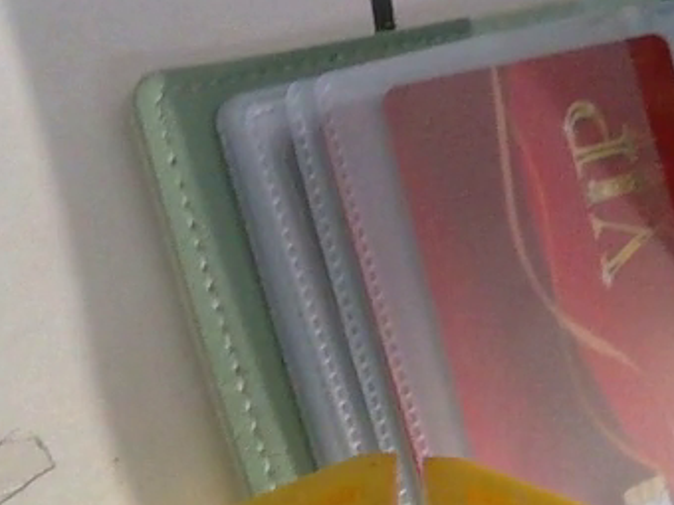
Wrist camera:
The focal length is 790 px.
**Question:** If I'm looking through this camera, how far away is point (x=546, y=125), in cm? Digits only.
**Answer:** 11.9

**Question:** Please determine how far apart point (x=224, y=36) and point (x=546, y=125) are. [cm] Digits only.
**Answer:** 5.1

**Question:** What's the z-distance of point (x=589, y=377) from the camera, in cm? Digits only.
**Answer:** 12.1

**Question:** please estimate depth for point (x=224, y=36)
[cm] Digits only.
**Answer:** 11.6

**Question:** Say the depth of point (x=117, y=84). [cm] Digits only.
**Answer:** 11.0

**Question:** Let me know the depth of point (x=278, y=0). [cm] Digits only.
**Answer:** 11.9

**Question:** Need depth of point (x=147, y=232) from the camera. [cm] Digits only.
**Answer:** 11.1

